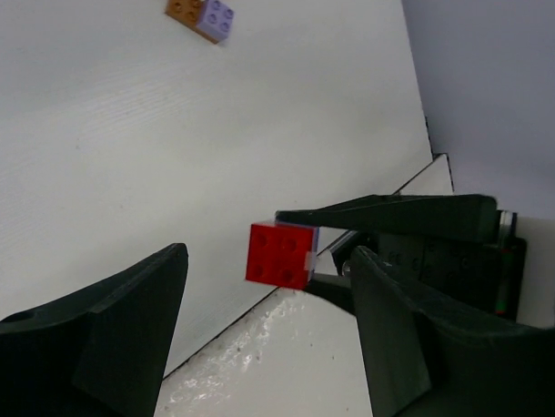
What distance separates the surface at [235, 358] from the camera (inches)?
17.8
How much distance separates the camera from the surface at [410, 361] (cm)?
7.8
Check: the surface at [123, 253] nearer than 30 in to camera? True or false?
true
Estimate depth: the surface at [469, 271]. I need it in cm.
17.5
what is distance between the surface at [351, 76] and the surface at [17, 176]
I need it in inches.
18.2
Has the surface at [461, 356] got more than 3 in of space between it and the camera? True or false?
false
